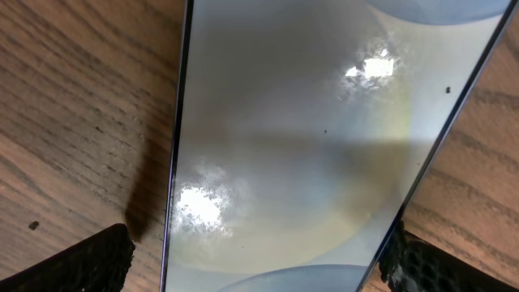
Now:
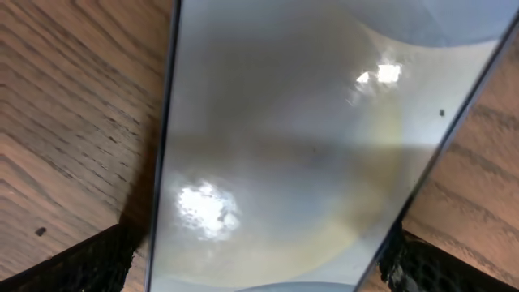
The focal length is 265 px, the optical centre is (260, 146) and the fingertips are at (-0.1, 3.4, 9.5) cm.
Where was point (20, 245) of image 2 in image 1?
[14, 240]
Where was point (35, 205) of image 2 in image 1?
[26, 199]
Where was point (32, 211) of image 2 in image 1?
[23, 205]
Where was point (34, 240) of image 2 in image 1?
[28, 234]
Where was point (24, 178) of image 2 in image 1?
[15, 172]
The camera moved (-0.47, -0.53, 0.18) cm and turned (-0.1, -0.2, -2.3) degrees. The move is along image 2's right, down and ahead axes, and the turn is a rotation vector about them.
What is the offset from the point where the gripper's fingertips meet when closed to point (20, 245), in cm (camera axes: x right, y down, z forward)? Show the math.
In image 1: (14, 240)
Lens distortion: small
Without the rotation = (14, 240) rotated by (0.1, 0.2, 2.3) degrees = (12, 229)
Disparity in y = 229 - 245 = -16 px
Pixels from centre = 229 - 146 = 83 px
Depth = (focal length * move down - pixels from centre * move ahead) / disparity = (265 * (-0.53) - 83 * 0.18) / (-16) = (-140.45 - 14.94) / (-16) = -155.39 / (-16) = 9.7 cm
Right of the camera = (x - centre x) * depth / focal length = (20 - 260) * 9.7 / 265 = -8.8 cm
Down from the camera = (y - centre y) * depth / focal length = (245 - 146) * 9.7 / 265 = 3.6 cm
From the fingertips = (right, down, depth) - fingertips = (-8.8, 3.6, 9.7) - (-0.1, 3.4, 9.5) = (-8.7, 0.2, 0.2) cm
Would the fingertips close on that exact spot? no
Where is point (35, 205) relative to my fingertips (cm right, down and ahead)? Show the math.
In image 1: (26, 199)
Lens distortion: small
Without the rotation = (26, 199) rotated by (0.1, 0.2, 2.3) degrees = (26, 189)
Disparity in y = 189 - 205 = -16 px
Pixels from centre = 189 - 146 = 43 px
Depth = (focal length * move down - pixels from centre * move ahead) / disparity = (265 * (-0.53) - 43 * 0.18) / (-16) = (-140.45 - 7.74) / (-16) = -148.19 / (-16) = 9.3 cm
Right of the camera ≈ -8.0 cm
Down from the camera ≈ 2.1 cm
From the fingertips = (right, down, depth) - fingertips = (-8.0, 2.1, 9.3) - (-0.1, 3.4, 9.5) = (-7.9, -1.3, -0.2) cm
Would the fingertips close on that exact spot? no
